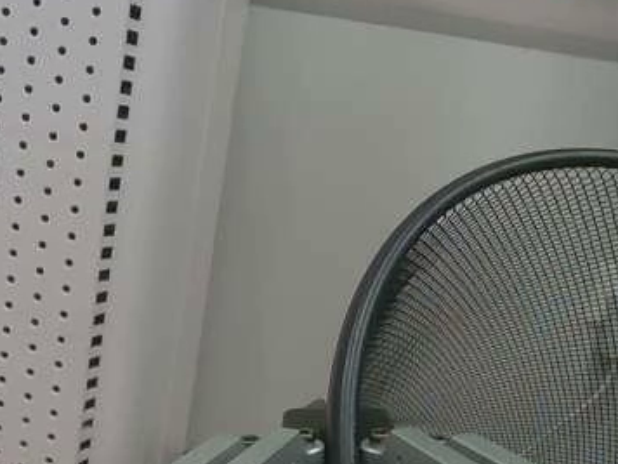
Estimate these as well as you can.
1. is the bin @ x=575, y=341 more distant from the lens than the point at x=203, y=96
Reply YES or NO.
YES
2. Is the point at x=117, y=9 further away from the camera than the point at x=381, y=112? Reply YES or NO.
NO
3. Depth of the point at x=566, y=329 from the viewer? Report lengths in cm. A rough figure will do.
92cm
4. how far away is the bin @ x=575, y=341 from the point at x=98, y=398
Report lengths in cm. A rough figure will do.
70cm
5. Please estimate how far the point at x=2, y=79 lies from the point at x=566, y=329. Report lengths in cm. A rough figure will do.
77cm
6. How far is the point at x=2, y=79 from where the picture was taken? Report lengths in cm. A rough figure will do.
39cm
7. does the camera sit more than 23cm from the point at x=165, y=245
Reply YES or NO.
YES
